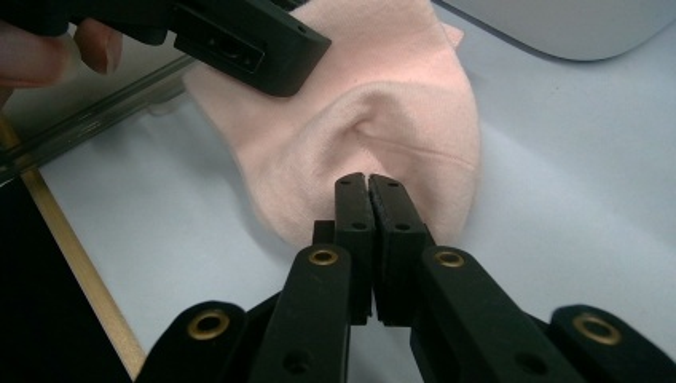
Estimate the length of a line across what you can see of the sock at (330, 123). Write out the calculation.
Actual size ≈ 8.2 cm
Edges: (217, 128), (477, 118)
Apparent size = √((477 − 217)² + (128 − 118)²) = 260 px
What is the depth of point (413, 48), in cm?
10.2
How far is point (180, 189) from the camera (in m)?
0.136
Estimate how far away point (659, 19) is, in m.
0.127
